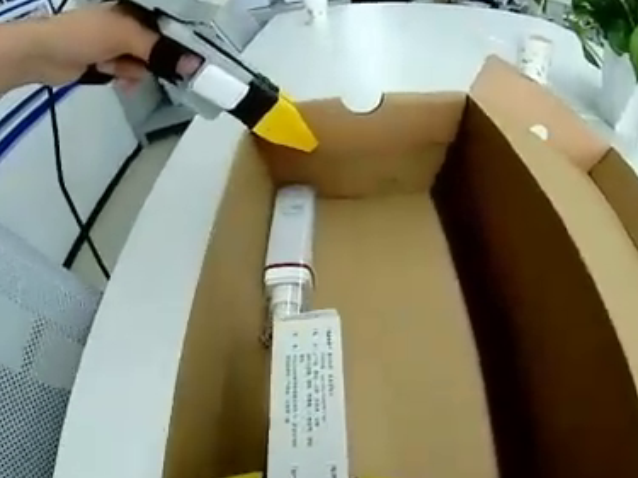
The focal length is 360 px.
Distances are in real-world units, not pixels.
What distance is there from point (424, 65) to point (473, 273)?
46.1cm

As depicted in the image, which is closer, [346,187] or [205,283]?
[205,283]

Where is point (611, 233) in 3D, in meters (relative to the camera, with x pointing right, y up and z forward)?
(0.187, 0.015, 0.176)

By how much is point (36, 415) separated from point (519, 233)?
343 mm

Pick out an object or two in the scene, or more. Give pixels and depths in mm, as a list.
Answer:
- shoe box (432, 329): 200 mm
- soft tube (291, 232): 232 mm

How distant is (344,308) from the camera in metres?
0.218

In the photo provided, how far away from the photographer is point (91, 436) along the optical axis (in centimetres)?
17.4

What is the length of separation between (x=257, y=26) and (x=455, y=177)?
1.092 meters

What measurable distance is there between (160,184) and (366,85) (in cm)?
31.1

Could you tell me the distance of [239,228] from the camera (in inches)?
7.46

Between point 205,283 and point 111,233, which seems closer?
point 205,283

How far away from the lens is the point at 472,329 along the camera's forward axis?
0.197 meters

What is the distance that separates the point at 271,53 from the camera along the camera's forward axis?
70.1 cm

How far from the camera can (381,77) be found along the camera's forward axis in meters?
0.508

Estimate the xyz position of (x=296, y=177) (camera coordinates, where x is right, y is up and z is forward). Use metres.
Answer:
(-0.017, 0.048, 0.275)

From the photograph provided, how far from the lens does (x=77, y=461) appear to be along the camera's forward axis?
0.160m

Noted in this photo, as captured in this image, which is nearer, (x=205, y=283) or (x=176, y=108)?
(x=205, y=283)

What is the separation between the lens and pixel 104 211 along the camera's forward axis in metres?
1.793
